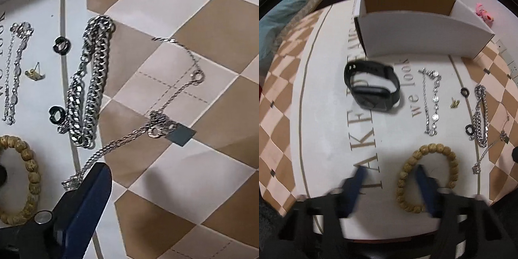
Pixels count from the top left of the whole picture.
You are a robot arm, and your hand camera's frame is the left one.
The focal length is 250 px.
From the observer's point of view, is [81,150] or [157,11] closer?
[157,11]

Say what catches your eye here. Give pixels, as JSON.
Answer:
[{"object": "fine necklace", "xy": [166, 104]}]

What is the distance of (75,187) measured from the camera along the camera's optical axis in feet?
0.586

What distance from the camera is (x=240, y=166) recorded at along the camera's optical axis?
0.464 feet

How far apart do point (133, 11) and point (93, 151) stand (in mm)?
100

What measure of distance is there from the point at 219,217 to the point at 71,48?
6.12 inches

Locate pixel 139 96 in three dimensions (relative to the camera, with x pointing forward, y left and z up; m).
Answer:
(0.160, -0.007, 0.021)

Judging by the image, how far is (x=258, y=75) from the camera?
13.5 cm

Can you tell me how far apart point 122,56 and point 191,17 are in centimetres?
5.2

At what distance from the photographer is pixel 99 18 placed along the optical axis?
16.5 centimetres

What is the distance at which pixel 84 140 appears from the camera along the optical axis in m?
0.173

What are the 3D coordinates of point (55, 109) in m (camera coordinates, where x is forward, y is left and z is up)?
(0.180, 0.056, 0.014)

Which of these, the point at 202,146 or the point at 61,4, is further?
the point at 61,4

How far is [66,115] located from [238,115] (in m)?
0.117

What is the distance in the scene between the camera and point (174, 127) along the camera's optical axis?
0.154 m

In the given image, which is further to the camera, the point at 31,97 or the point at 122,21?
the point at 31,97

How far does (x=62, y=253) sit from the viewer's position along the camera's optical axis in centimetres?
7.4

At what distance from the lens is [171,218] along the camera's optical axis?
0.516ft
